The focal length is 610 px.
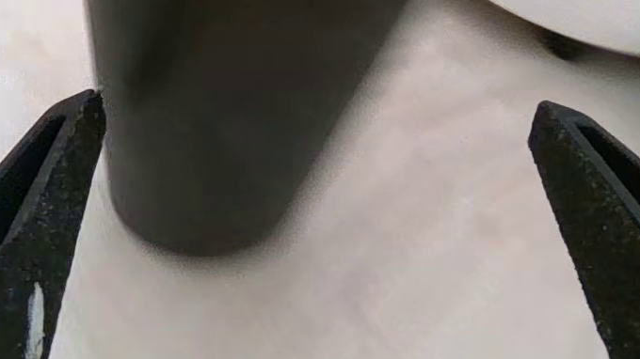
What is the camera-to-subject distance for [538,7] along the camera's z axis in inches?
10.79

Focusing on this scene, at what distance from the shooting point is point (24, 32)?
20.2 cm

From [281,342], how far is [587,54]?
7.74 inches

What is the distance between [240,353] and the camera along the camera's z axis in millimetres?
161

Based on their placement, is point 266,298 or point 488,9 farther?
point 488,9

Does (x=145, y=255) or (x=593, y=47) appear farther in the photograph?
(x=593, y=47)

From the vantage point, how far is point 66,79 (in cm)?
19.5

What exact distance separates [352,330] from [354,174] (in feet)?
0.17

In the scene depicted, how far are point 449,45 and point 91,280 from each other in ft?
0.56

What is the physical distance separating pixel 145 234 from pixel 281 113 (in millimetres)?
67

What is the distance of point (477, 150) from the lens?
0.733ft

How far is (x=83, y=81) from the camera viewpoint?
0.20 meters

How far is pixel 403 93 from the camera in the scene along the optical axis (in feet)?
0.76

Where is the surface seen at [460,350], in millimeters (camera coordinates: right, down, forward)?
(39, 47, 178)

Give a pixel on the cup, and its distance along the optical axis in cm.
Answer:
(225, 72), 11.4 cm

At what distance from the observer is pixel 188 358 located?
0.16 metres

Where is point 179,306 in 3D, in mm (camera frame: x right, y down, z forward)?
(-38, 34, 163)

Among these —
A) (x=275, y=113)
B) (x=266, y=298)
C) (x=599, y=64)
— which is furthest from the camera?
(x=599, y=64)
